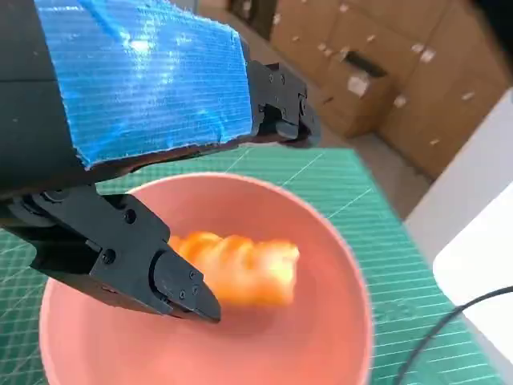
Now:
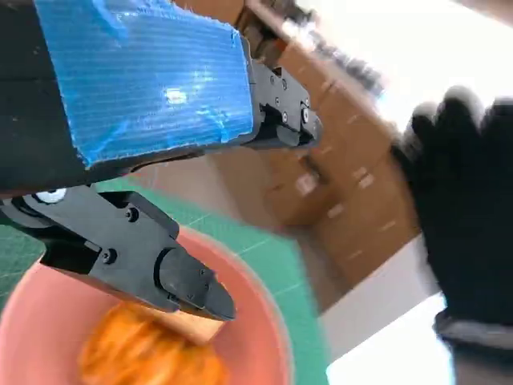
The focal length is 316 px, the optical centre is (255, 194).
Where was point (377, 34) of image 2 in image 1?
out of view
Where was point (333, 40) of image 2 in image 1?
out of view
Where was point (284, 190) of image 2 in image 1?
[335, 101]
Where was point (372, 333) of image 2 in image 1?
[468, 220]
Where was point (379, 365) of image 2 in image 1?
[484, 250]
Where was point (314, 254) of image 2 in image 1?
[385, 158]
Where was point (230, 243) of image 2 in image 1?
[280, 171]
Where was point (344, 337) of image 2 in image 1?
[437, 231]
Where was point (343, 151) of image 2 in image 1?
[389, 33]
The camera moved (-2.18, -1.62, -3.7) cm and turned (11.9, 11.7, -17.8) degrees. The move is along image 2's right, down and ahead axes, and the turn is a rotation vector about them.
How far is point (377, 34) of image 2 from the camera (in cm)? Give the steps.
In image 1: out of view, so can't triangulate
Depth ≈ 225.2 cm
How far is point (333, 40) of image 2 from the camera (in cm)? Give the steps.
In image 1: out of view, so can't triangulate
Depth ≈ 252.7 cm
